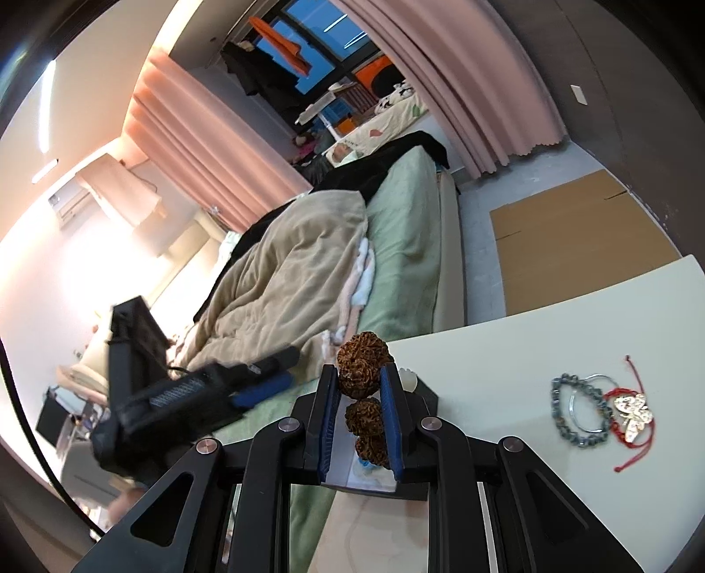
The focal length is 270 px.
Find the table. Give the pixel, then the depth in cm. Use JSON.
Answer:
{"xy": [507, 353], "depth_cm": 24.5}

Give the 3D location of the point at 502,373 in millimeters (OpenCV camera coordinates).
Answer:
(145, 70, 236)

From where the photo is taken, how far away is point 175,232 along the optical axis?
6.461 ft

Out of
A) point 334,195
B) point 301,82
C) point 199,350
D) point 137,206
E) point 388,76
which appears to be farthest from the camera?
point 301,82

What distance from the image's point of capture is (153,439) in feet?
0.376

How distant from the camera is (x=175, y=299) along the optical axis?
1859mm

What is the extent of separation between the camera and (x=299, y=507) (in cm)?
26.8

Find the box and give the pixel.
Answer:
(430,399)

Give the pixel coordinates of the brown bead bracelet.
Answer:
(364, 357)

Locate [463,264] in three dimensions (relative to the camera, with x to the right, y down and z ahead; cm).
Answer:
(44.6, -16.2, 106.0)

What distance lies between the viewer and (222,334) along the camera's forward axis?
78.7 centimetres

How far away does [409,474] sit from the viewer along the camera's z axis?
0.061 meters

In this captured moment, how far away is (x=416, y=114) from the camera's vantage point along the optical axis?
49.95 inches

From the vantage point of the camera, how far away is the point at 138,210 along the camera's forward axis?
1642mm

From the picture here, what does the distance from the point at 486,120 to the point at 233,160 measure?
173.4cm

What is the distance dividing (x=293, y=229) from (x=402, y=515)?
0.664 meters

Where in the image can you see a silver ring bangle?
(572, 409)

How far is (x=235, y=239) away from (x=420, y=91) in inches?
47.51

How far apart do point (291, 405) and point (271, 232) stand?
1.652 feet

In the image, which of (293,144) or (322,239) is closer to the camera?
(322,239)
